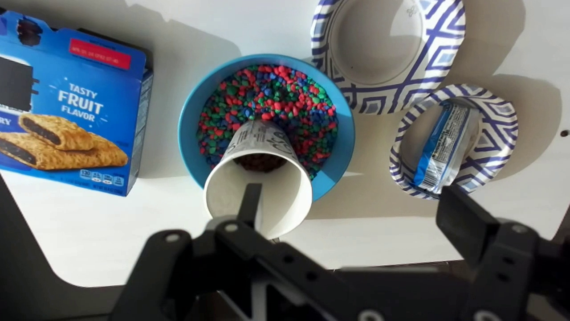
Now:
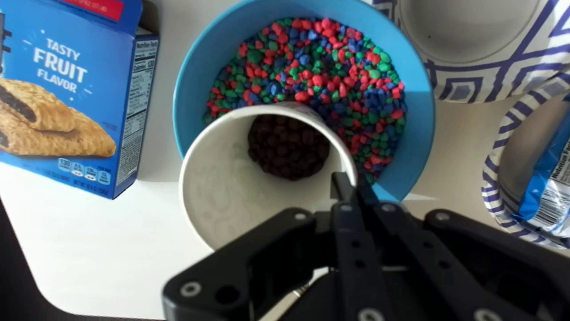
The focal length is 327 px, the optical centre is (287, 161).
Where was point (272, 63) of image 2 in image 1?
[245, 94]
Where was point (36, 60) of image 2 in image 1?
[60, 99]
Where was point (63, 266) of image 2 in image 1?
[75, 251]
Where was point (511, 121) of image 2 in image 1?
[404, 124]
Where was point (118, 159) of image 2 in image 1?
[129, 167]
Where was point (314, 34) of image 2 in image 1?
[274, 75]
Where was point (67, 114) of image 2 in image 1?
[86, 137]
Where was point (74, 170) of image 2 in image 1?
[93, 177]
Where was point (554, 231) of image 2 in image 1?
[434, 190]
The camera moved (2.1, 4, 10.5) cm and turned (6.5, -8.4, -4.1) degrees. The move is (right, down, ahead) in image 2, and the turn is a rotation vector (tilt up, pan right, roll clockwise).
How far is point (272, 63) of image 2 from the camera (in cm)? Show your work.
Match in image 1: (245, 94)
Lens distortion: small
With the camera's turn undone = (245, 94) rotated by (-6.5, 8.4, 4.1) degrees = (297, 131)
Disparity in y = 131 − 63 = 68 px
Pixels from centre = 131 − 161 = -30 px
Depth = (focal length × move down − pixels from centre × move ahead) ÷ disparity = (327 × 4 − (-30) × 10.5) ÷ 68 = (1308 − (-315)) ÷ 68 = 1623 ÷ 68 = 23.9 cm
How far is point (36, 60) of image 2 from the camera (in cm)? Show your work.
Match in image 1: (60, 99)
Lens distortion: small
With the camera's turn undone = (60, 99) rotated by (-6.5, 8.4, 4.1) degrees = (131, 127)
Disparity in x = 131 − 36 = 95 px
Pixels from centre = 131 − 287 = -156 px
Depth = (focal length × move right − pixels from centre × move ahead) ÷ disparity = (327 × 2.1 − (-156) × 10.5) ÷ 95 = (686.7 − (-1638)) ÷ 95 = 2324.7 ÷ 95 = 24.5 cm
